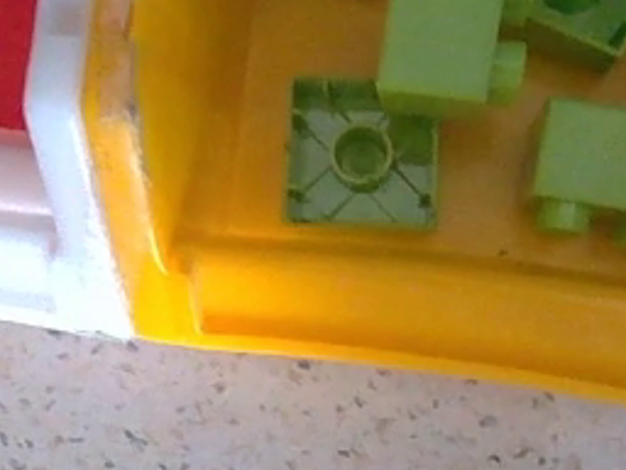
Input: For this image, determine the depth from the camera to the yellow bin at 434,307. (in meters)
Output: Roughly 0.183 meters
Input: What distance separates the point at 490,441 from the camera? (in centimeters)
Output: Roughly 22.1 centimeters
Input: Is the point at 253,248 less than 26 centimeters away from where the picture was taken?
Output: Yes
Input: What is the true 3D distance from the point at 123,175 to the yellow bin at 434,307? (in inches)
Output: Roughly 2.5 inches
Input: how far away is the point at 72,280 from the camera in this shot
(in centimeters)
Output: Roughly 19.0 centimeters
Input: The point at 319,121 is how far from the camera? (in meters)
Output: Roughly 0.210 meters
